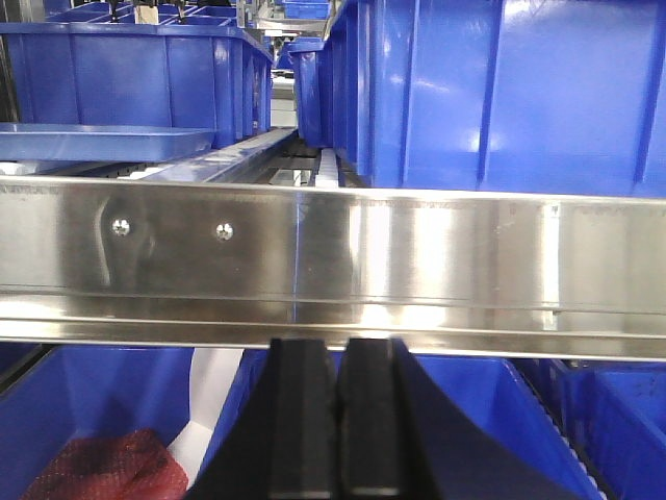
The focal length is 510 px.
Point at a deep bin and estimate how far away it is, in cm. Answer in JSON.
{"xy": [174, 75], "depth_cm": 71.1}
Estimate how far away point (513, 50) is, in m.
0.348
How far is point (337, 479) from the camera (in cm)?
7.3
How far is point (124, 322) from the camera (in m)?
0.302
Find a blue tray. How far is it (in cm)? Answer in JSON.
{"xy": [24, 141], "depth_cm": 46.6}
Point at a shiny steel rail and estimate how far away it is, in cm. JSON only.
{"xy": [109, 260], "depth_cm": 29.0}
